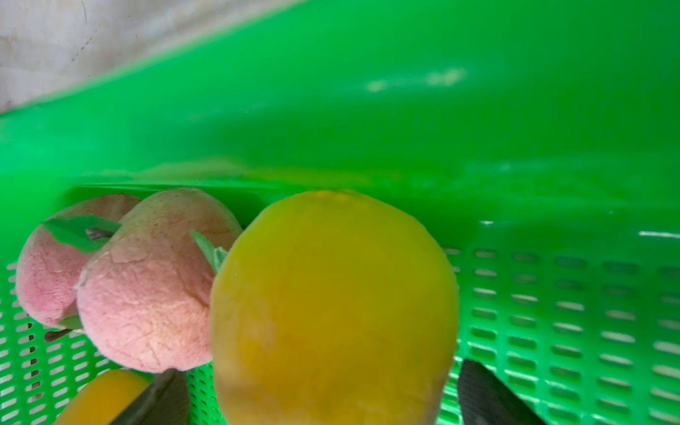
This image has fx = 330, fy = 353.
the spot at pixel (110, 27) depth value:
22.0 centimetres
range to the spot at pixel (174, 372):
8.8 centimetres
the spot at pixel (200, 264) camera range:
12.0 centimetres
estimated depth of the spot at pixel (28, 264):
15.4 centimetres
